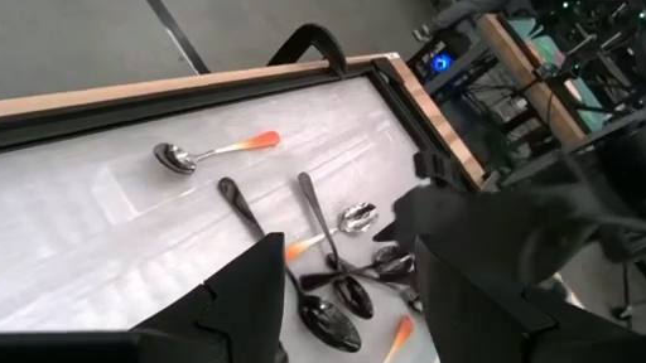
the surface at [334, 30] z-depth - 2.65 m
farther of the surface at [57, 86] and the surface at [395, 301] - the surface at [57, 86]
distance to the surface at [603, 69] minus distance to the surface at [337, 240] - 2.22 m
